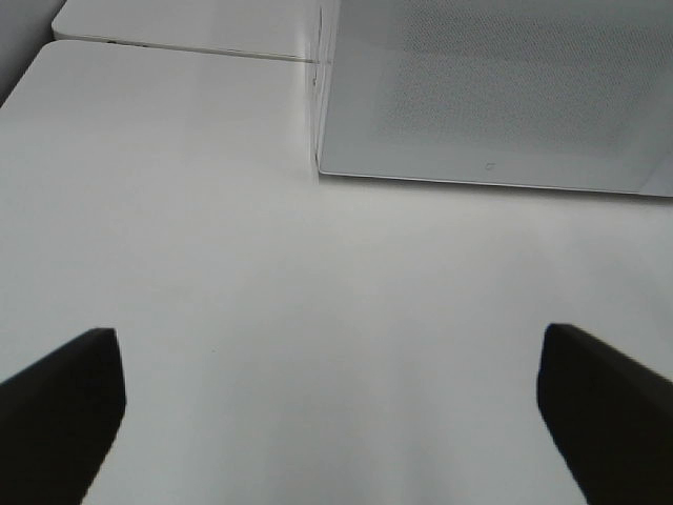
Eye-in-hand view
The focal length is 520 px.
Do you think the microwave located at column 494, row 94 or the spot at pixel column 347, row 375 is closer to the camera?
A) the microwave located at column 494, row 94
B) the spot at pixel column 347, row 375
Answer: B
The spot at pixel column 467, row 316 is how far from the camera?
A) 43 centimeters
B) 85 centimeters
C) 168 centimeters
Answer: A
how far away is the spot at pixel column 464, row 146 from the camera in this shot
A) 215 centimeters
B) 49 centimeters
C) 132 centimeters
D) 81 centimeters
Answer: B
What is the range offset of the spot at pixel column 177, row 69 behind the spot at pixel column 450, row 200?
A) 23 centimeters
B) 3 centimeters
C) 6 centimeters
D) 12 centimeters
Answer: D
How far does the spot at pixel column 169, row 203 lie from the point of view of this shot?
A) 34 centimeters
B) 49 centimeters
C) 23 centimeters
D) 16 centimeters
Answer: B
What distance is the spot at pixel column 117, row 48 from the camera at?
A) 66 centimeters
B) 43 centimeters
Answer: A
Calculate the distance from the spot at pixel column 467, row 316 to the microwave located at column 494, row 94.
A) 3 centimeters
B) 5 centimeters
C) 19 centimeters
D) 10 centimeters
Answer: C
